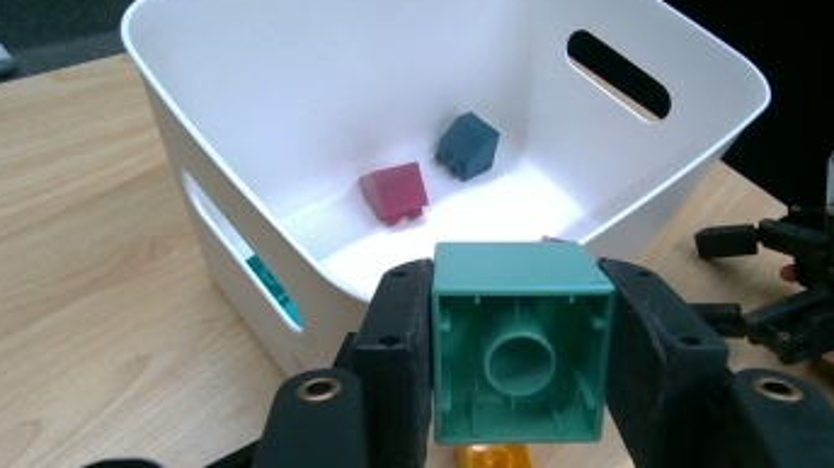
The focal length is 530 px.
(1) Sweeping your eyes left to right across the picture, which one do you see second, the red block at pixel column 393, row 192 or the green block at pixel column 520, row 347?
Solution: the green block
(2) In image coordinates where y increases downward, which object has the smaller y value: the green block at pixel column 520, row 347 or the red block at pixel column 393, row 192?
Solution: the red block
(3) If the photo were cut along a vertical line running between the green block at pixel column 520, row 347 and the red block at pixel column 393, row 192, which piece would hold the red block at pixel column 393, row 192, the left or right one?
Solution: left
